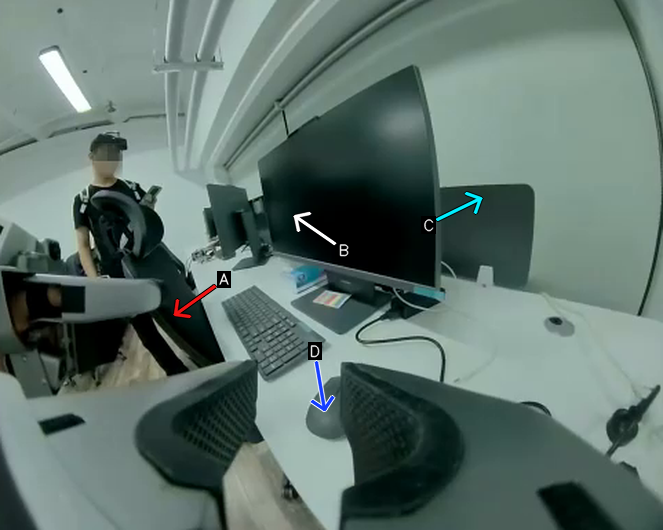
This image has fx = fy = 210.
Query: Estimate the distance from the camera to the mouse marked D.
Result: approx. 241 mm
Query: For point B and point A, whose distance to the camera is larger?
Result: point B
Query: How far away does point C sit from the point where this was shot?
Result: approx. 437 mm
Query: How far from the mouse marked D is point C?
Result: approx. 532 mm
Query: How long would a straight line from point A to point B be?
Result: approx. 358 mm
